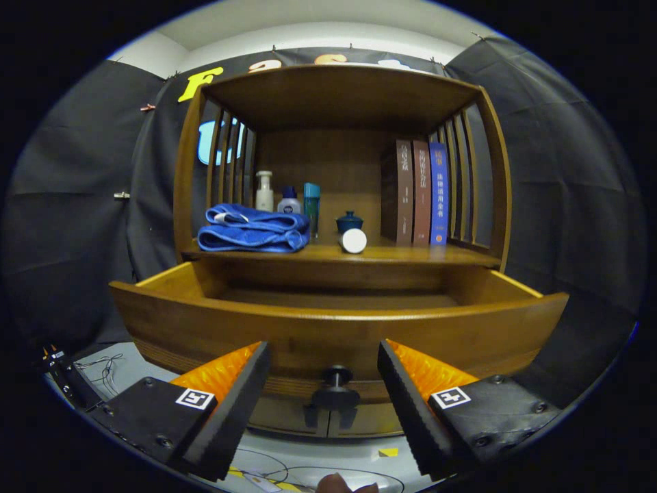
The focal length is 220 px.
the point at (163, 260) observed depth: 1.003 m
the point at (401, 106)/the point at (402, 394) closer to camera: The point at (402, 394)
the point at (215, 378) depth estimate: 0.084 m
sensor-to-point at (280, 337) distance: 0.158 m
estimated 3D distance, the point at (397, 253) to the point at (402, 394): 0.291 m
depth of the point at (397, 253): 0.352 m
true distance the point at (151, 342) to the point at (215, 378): 0.182 m
